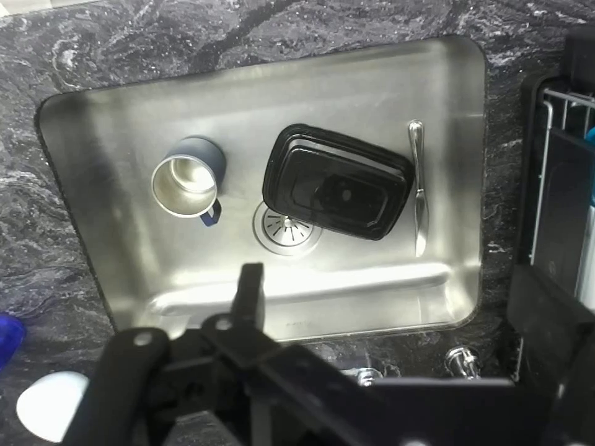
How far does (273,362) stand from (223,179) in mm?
659

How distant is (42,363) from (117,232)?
0.24 m

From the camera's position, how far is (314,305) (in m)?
0.81

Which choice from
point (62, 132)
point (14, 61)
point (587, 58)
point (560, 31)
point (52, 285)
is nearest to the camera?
point (587, 58)

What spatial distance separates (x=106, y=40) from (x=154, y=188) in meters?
0.22

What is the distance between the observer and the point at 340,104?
0.68 m

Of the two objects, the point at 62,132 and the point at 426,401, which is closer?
the point at 426,401

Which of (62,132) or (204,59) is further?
(62,132)

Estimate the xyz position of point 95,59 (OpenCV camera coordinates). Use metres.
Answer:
(-0.234, -0.189, 0.532)

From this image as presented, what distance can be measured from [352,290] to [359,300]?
0.02 m

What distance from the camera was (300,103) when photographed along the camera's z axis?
677 mm

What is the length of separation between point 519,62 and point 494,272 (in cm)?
27.3

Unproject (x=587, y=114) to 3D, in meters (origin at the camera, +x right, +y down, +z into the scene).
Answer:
(0.265, -0.099, 0.411)

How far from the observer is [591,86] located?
0.41 metres

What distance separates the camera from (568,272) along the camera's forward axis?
17.99 inches

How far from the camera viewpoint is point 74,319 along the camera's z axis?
27.60 inches

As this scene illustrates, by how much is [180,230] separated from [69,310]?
0.676 feet

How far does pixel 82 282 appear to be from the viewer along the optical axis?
67.1cm

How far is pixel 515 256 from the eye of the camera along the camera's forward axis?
1.874ft

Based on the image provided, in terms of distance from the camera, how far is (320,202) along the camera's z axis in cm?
69.3

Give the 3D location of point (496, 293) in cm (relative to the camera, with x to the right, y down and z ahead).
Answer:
(27.9, 9.9, 63.2)

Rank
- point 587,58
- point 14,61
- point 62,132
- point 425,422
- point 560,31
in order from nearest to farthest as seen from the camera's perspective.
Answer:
1. point 425,422
2. point 587,58
3. point 560,31
4. point 14,61
5. point 62,132

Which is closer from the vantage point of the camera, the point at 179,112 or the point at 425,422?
the point at 425,422
